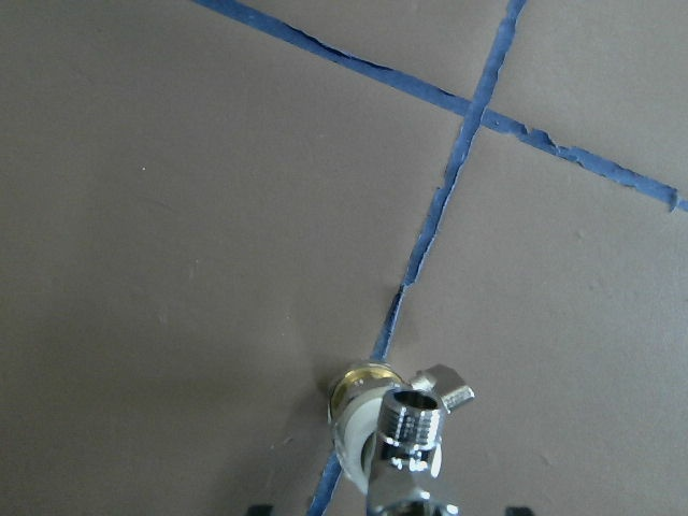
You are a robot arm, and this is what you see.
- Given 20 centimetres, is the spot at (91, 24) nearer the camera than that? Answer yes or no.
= no
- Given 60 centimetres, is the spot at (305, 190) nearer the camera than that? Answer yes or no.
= yes
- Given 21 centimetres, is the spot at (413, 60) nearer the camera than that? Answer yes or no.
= no
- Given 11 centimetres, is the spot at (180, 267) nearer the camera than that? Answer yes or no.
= no
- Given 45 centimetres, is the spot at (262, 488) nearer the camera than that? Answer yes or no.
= yes
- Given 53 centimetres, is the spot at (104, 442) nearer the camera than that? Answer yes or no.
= yes
